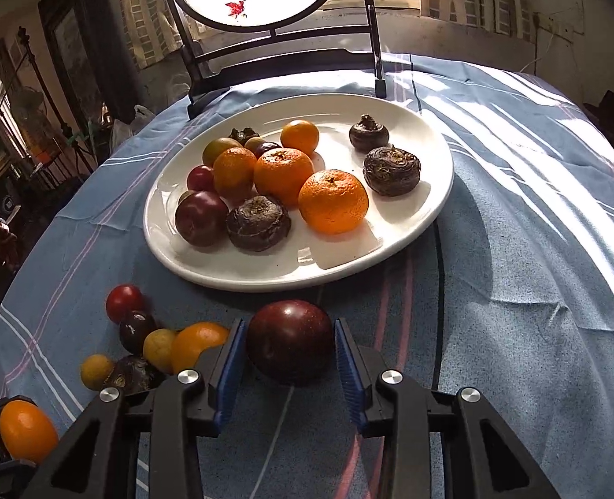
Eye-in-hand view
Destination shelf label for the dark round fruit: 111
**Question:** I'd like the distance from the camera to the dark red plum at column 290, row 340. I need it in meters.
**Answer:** 0.11 m.

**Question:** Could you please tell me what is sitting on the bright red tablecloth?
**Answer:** The tablecloth is actually blue, and it has a white plate and assorted round fruits on it.

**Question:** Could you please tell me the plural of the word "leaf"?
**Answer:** Leaves.

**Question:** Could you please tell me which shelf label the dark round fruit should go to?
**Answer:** Shelf label 111.

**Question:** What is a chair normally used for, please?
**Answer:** A chair is normally used for sitting on.

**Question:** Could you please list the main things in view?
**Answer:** I can see a plate, various round fruits, a cloth-covered table, a chair and gripper jaws.

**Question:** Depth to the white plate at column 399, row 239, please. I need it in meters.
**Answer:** 0.13 m.

